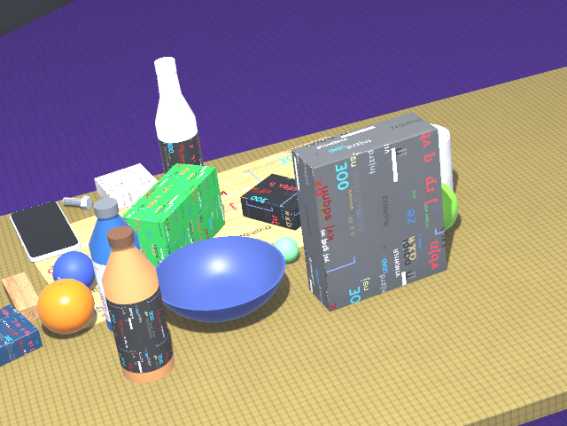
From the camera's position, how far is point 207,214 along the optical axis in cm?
171.7

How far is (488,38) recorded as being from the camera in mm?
4277

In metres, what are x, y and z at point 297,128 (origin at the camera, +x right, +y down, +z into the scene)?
(0.044, -0.268, 3.830)

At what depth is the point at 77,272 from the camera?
1.619 metres

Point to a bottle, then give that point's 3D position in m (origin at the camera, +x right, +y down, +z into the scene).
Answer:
[174,120], at (-0.157, -0.134, 1.751)

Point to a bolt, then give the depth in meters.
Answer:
[77, 201], 1.864 meters

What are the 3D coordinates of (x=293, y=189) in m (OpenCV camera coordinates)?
(0.015, -0.034, 1.767)

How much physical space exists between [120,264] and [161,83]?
422 millimetres

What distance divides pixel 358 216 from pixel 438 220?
12.1cm

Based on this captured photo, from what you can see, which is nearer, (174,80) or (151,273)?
(151,273)

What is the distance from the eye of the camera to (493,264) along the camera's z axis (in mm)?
1594

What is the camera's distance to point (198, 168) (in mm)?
1727

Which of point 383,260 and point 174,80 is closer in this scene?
point 383,260

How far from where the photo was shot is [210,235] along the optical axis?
1732 millimetres

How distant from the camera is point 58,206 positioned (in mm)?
1865

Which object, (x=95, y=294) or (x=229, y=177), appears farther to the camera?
(x=229, y=177)

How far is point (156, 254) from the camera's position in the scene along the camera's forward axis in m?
1.636

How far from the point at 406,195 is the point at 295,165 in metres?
0.146

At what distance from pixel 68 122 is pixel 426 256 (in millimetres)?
2691
